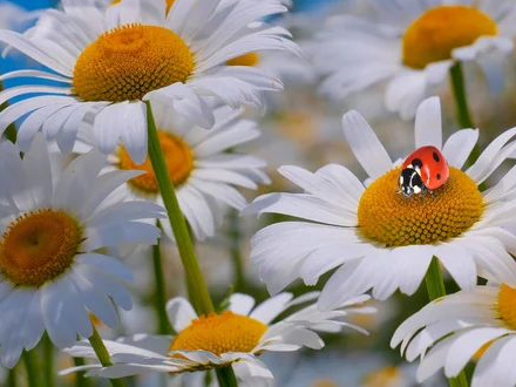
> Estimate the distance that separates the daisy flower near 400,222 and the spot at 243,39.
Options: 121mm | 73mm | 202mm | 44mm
44mm
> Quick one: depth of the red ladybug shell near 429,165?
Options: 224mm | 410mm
224mm
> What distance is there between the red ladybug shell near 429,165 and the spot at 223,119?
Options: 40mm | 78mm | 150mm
78mm
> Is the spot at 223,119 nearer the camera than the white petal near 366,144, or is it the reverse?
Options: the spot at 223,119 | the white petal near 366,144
the white petal near 366,144
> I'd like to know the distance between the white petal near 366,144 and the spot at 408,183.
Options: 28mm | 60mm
28mm
